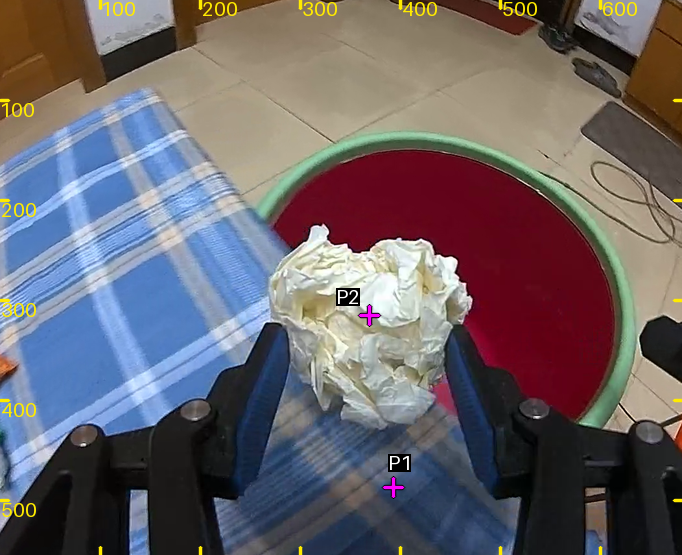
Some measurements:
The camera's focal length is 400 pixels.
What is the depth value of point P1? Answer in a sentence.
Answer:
Looking through the camera, point P1 is about 5.5 inches away.
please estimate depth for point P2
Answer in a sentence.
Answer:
The distance from the camera to point P2 comes out to 3.9 inches.
